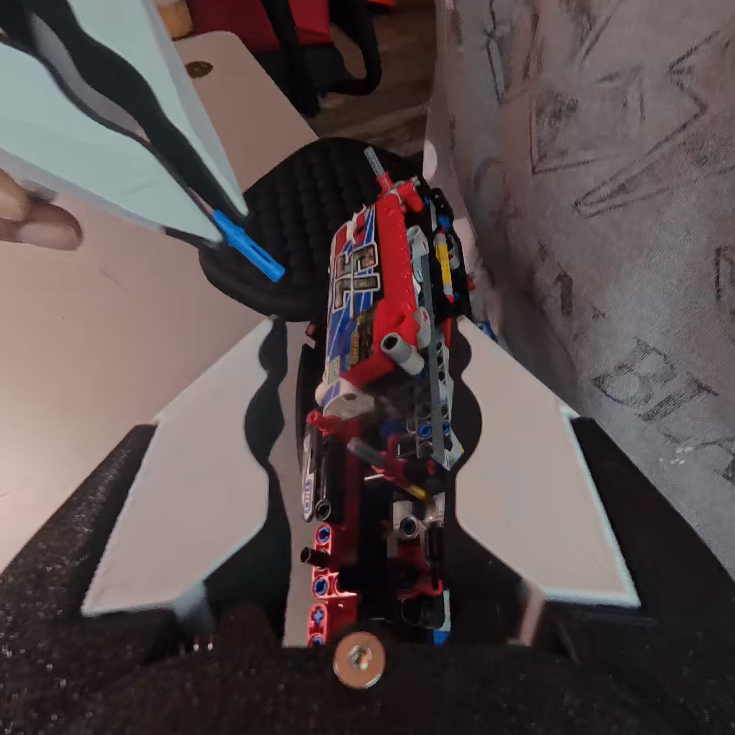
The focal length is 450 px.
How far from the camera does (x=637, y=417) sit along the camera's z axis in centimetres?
19.0

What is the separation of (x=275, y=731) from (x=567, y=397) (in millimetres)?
205

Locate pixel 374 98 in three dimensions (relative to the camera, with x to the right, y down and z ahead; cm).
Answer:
(2.9, -104.5, 176.8)

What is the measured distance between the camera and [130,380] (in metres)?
0.290

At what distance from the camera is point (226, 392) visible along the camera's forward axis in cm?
10.2

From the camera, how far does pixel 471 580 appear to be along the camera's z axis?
7.3cm

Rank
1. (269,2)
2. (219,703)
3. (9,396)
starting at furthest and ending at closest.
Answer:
(269,2) > (9,396) > (219,703)

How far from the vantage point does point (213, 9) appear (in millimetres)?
830

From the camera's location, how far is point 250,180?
1.279ft

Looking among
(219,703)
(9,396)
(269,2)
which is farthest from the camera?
(269,2)

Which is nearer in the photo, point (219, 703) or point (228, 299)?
point (219, 703)

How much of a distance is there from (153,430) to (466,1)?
8.94 inches

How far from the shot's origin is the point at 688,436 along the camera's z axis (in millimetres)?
178

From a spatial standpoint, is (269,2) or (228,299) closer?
(228,299)

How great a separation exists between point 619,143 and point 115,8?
6.23 inches

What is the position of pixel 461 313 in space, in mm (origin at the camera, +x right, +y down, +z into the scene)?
(42, -24, 200)

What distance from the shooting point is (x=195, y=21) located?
850 mm

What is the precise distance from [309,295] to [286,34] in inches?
29.43

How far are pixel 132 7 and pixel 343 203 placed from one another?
0.772 feet

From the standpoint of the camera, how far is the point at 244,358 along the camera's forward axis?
4.48 inches

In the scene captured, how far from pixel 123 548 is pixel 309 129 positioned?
43.5cm

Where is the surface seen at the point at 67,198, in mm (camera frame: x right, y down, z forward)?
(-249, -139, 384)
